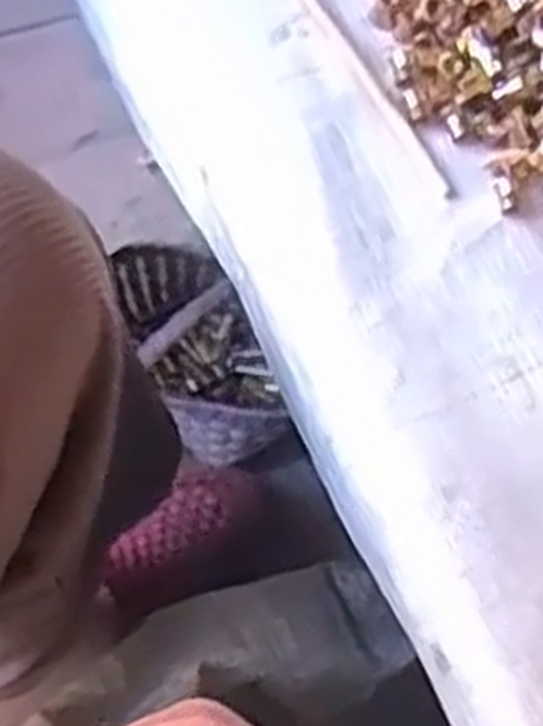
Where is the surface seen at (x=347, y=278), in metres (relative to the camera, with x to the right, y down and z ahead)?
(0.024, -0.027, 0.405)

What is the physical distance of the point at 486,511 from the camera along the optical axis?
14.87 inches

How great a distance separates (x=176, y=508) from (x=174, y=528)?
13 mm

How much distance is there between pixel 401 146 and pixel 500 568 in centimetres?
15.2

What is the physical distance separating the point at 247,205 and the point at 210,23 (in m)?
0.07

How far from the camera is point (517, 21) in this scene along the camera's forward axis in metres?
0.44

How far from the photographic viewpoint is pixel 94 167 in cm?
93.2

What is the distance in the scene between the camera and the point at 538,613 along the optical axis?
36.3cm

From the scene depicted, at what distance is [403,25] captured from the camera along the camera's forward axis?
1.487ft

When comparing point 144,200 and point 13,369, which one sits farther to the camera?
point 144,200

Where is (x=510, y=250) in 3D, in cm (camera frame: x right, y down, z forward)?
(8.0, -3.7, 42.1)

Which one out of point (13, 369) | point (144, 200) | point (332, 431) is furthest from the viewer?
point (144, 200)

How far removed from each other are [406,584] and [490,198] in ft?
0.44

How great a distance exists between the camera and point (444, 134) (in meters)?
0.44

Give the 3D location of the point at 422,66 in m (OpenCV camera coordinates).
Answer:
(0.052, -0.102, 0.444)

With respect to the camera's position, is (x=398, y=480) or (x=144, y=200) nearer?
(x=398, y=480)

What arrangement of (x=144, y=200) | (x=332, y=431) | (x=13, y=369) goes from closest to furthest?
(x=13, y=369), (x=332, y=431), (x=144, y=200)

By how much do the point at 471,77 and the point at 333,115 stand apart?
49mm

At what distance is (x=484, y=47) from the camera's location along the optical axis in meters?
0.44

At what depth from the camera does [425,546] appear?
37.5cm

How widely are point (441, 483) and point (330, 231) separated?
91 mm

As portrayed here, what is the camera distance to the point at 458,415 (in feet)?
1.29
